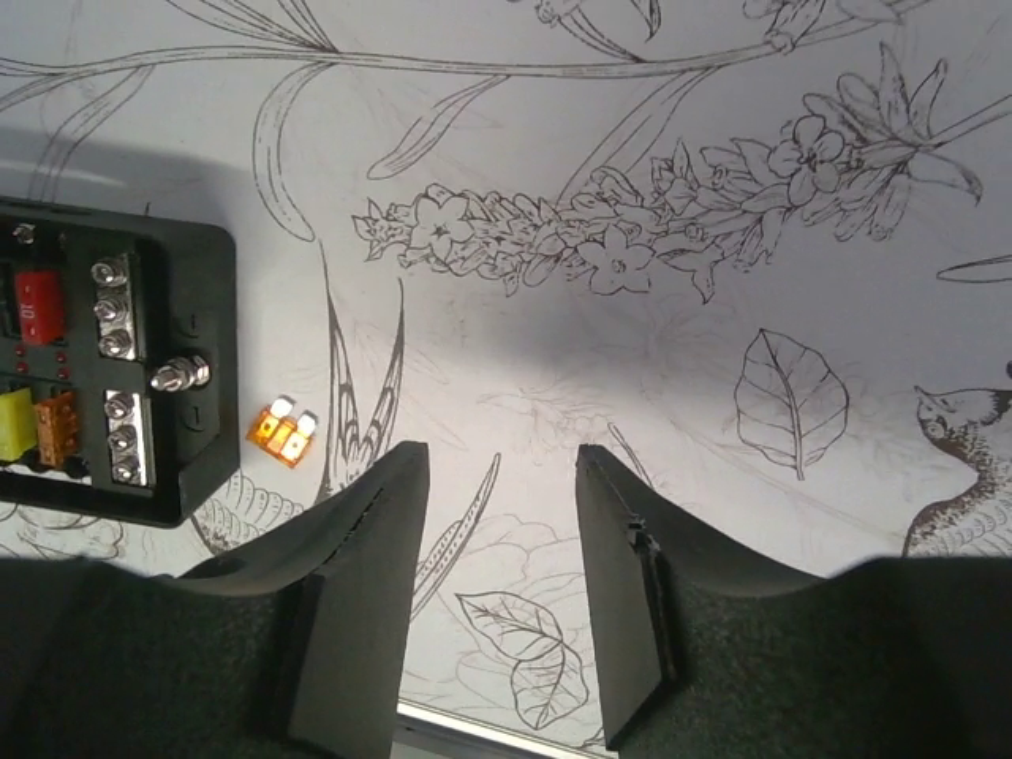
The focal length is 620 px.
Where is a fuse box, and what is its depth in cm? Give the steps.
Pixel: (117, 301)
Opposite edges: (120, 214), (120, 519)
Apparent size = 519 - 214 = 305 px
Actual size ~ 8.8 cm
Distance = focal length * actual size / apparent size = 620 * 8.8 / 305 = 17.9 cm
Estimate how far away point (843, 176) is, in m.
0.165
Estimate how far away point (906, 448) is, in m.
0.188
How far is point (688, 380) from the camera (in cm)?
18.7
